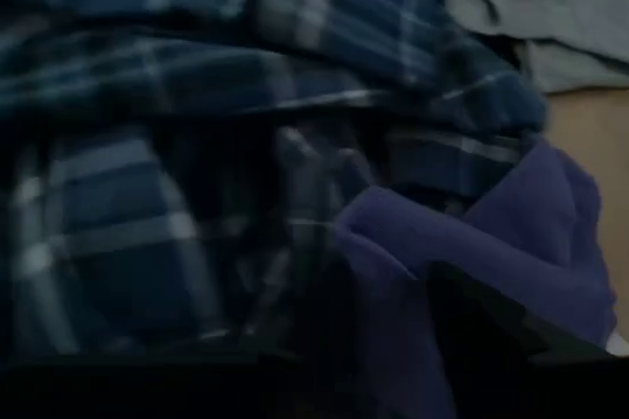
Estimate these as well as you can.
The gap from the gripper tips to the navy garment at column 491, row 234 is around 3.3cm.
